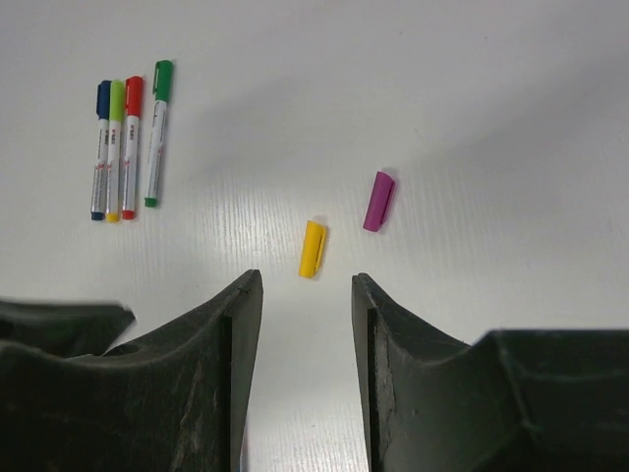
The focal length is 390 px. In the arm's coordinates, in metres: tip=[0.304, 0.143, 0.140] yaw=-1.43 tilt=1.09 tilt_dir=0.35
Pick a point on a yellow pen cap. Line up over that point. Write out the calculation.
Yellow pen cap: at (315, 231)
Where the gripper would land: (386, 286)
Offset right in the picture: about -0.049 m
Offset up in the picture: about 0.040 m
Picture right, in the arm's axes = (cos(yaw), sin(yaw)) = (cos(-1.43), sin(-1.43)) = (0.140, -0.990)
Picture up, in the arm's axes = (-sin(yaw), cos(yaw)) = (0.990, 0.140)
Move = offset right * picture right + offset up * picture up = -0.049 * (0.140, -0.990) + 0.040 * (0.990, 0.140) = (0.033, 0.054) m
Goal = tip + move = (0.304, 0.143) + (0.033, 0.054) = (0.337, 0.197) m
Length of the move = sqrt(0.033^2 + 0.054^2) = 0.063 m
Lined up before the move (within 0.02 m)? 0.063 >= 0.02, so no
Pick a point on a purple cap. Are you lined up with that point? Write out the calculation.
Purple cap: at (385, 184)
Where the gripper would land: (386, 286)
Offset right in the picture: about 0.003 m
Offset up in the picture: about 0.070 m
Picture right, in the arm's axes = (cos(yaw), sin(yaw)) = (cos(-1.43), sin(-1.43)) = (0.140, -0.990)
Picture up, in the arm's axes = (-sin(yaw), cos(yaw)) = (0.990, 0.140)
Move = offset right * picture right + offset up * picture up = 0.003 * (0.140, -0.990) + 0.070 * (0.990, 0.140) = (0.070, 0.007) m
Goal = tip + move = (0.304, 0.143) + (0.070, 0.007) = (0.374, 0.150) m
Length of the move = sqrt(0.070^2 + 0.007^2) = 0.070 m
Lined up (within 0.02 m)? 0.070 >= 0.02, so no
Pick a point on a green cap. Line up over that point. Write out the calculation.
Green cap: at (162, 79)
Where the gripper would land: (386, 286)
Offset right in the picture: about -0.202 m
Offset up in the picture: about 0.192 m
Picture right, in the arm's axes = (cos(yaw), sin(yaw)) = (cos(-1.43), sin(-1.43)) = (0.140, -0.990)
Picture up, in the arm's axes = (-sin(yaw), cos(yaw)) = (0.990, 0.140)
Move = offset right * picture right + offset up * picture up = -0.202 * (0.140, -0.990) + 0.192 * (0.990, 0.140) = (0.162, 0.227) m
Goal = tip + move = (0.304, 0.143) + (0.162, 0.227) = (0.466, 0.370) m
Length of the move = sqrt(0.162^2 + 0.227^2) = 0.279 m
Lined up before the move (within 0.02 m)? 0.279 >= 0.02, so no
